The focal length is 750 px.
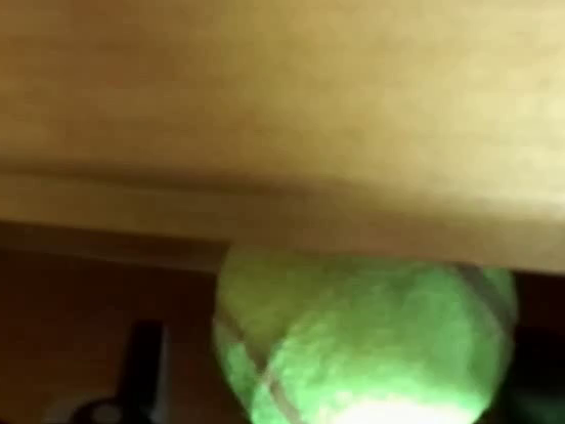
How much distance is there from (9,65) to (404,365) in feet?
0.307

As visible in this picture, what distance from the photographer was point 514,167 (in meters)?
0.105

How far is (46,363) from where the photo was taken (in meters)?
0.208

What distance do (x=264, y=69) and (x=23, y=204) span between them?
0.042m

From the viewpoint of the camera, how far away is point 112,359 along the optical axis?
21.6 centimetres

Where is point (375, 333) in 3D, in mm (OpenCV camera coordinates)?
(18, 24, 148)

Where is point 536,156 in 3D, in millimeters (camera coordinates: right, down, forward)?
(33, -7, 104)

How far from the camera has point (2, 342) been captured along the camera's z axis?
213 millimetres

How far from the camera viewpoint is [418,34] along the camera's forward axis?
3.77 inches

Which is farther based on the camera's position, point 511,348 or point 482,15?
point 511,348

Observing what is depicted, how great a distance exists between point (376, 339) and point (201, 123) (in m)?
0.067

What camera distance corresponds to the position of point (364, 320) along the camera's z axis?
0.148 metres

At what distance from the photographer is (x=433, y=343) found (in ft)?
0.493

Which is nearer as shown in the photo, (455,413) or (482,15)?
(482,15)

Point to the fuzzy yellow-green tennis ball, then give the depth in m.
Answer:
(368,352), 0.148 m

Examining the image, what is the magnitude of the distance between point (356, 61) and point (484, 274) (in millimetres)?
73

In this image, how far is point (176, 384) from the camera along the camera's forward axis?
0.682ft
